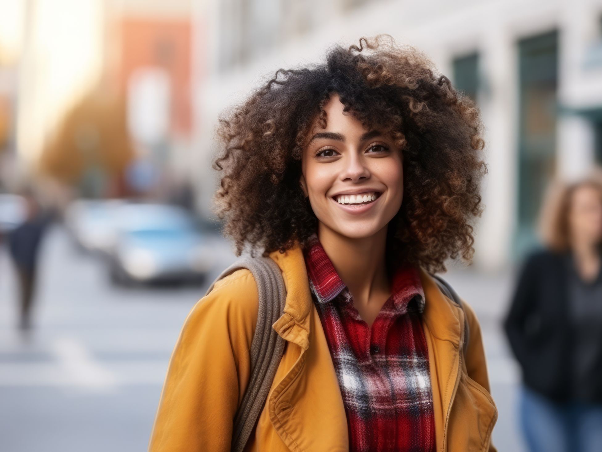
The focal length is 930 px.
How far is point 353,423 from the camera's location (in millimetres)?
2199

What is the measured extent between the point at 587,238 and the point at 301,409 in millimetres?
2641

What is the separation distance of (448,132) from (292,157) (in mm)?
453

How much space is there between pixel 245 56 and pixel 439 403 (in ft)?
138

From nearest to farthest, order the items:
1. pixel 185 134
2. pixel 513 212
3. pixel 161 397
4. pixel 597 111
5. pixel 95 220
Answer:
pixel 161 397, pixel 597 111, pixel 513 212, pixel 95 220, pixel 185 134

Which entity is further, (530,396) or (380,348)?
(530,396)

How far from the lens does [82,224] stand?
3221 cm

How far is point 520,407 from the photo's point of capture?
432 centimetres

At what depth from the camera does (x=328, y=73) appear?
2387mm

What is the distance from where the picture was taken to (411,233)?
8.60 ft

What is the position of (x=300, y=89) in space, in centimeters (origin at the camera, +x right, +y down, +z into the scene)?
(0, -35, 237)

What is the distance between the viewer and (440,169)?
2.55 meters

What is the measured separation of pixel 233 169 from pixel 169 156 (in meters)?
70.0

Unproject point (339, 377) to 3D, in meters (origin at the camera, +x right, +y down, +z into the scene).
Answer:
(0.09, 0.36, 2.22)

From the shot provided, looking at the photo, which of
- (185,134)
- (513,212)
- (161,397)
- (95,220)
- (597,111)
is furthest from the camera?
(185,134)

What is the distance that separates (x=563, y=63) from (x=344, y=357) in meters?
17.0

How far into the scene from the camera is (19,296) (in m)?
13.2

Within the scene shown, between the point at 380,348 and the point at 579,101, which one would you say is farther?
the point at 579,101

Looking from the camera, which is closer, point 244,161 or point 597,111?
point 244,161

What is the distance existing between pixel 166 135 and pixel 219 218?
72412mm

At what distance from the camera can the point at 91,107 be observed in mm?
69162

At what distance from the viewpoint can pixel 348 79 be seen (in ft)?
7.67

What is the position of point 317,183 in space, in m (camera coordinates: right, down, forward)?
(0.04, -0.11, 2.36)
